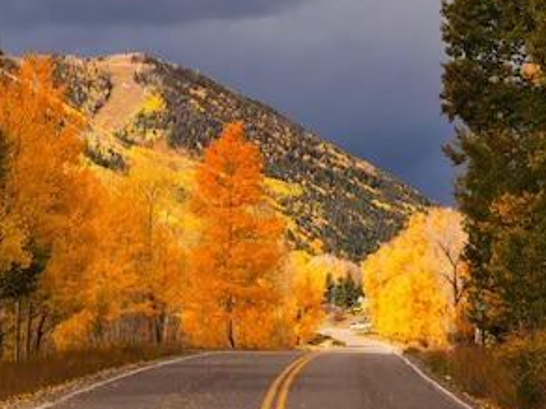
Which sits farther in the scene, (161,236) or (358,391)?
(161,236)

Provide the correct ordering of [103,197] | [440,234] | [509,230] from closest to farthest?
[509,230] < [103,197] < [440,234]

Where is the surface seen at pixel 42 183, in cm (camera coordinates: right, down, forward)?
(-707, -61, 2429)

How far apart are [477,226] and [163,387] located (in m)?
13.8

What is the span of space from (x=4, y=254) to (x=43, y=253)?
13.5 ft

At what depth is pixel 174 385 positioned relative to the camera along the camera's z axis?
19520 mm

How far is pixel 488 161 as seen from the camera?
26751 mm

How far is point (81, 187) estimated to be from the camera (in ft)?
91.1

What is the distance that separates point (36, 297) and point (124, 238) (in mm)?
12326

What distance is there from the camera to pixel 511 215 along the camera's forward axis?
951 inches

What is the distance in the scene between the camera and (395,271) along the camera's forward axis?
8132cm

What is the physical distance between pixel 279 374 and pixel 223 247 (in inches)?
867

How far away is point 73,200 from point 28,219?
11.2ft

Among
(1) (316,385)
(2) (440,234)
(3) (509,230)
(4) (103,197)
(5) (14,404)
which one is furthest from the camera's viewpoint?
(2) (440,234)

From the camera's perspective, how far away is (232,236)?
44767 millimetres

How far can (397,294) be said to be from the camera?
75.9 m

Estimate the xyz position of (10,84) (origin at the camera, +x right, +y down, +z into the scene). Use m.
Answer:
(-8.58, -3.91, 25.65)

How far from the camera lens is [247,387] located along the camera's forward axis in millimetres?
19085

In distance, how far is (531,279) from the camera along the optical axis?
21.8 meters

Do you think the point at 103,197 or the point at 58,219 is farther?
the point at 103,197

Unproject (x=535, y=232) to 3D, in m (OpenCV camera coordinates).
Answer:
(6.44, 0.66, 21.45)

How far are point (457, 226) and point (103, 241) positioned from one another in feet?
98.3
